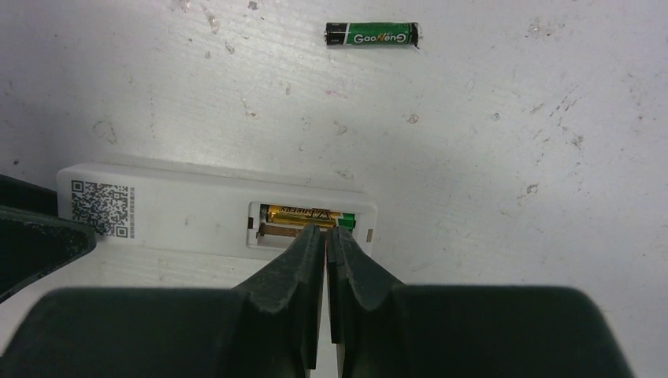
[request] Depth estimate for the point at (389, 235), please. I need it in m.
[reply] The depth is 0.19 metres.
[request] what's the real distance the point at (183, 179) to the point at (197, 264)
I need it in m.
[reply] The distance is about 0.05 metres.
[request] Give the depth of the point at (489, 258) relative to the camera. I need it in m.
[reply] 0.19 metres, roughly.
[request] Could you check which is nearer to the camera, the point at (351, 62) or the point at (254, 286)?
[reply] The point at (254, 286) is the nearer one.
